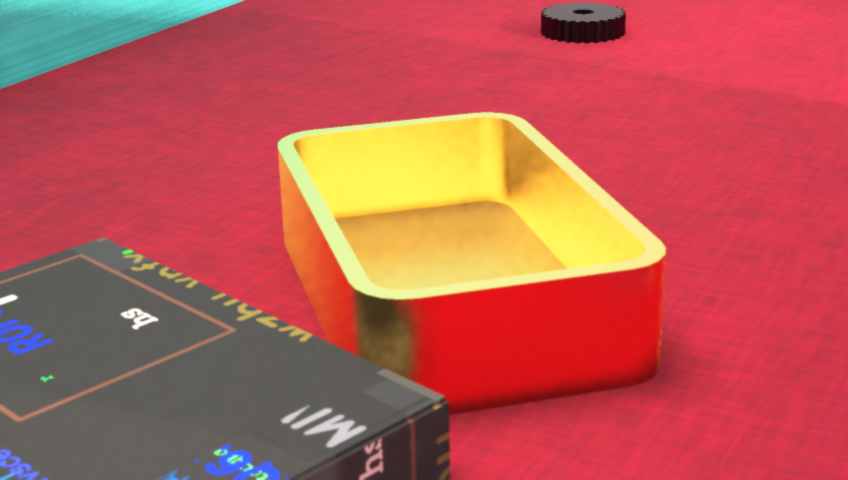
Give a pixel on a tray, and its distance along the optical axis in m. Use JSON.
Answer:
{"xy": [464, 231], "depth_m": 0.399}

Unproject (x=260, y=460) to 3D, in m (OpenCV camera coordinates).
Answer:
(-0.031, 0.042, 0.256)

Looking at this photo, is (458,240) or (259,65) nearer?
(458,240)

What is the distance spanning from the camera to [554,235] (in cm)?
38.0

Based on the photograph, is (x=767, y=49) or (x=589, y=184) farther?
(x=767, y=49)

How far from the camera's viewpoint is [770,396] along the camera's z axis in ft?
1.02

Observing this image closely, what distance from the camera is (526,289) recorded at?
300mm

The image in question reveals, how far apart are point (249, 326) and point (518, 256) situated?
0.10 metres

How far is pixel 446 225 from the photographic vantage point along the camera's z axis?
40.3 cm

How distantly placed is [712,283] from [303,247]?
111 millimetres

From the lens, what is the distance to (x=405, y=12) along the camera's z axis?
2.190ft

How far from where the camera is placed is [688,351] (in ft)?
1.09

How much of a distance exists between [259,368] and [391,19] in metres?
0.39

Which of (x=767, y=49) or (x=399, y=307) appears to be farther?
(x=767, y=49)

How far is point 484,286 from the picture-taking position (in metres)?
0.30

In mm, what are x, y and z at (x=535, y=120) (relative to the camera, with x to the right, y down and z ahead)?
(41, -44, 504)

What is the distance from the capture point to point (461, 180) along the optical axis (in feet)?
1.37

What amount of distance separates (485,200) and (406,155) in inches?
1.19
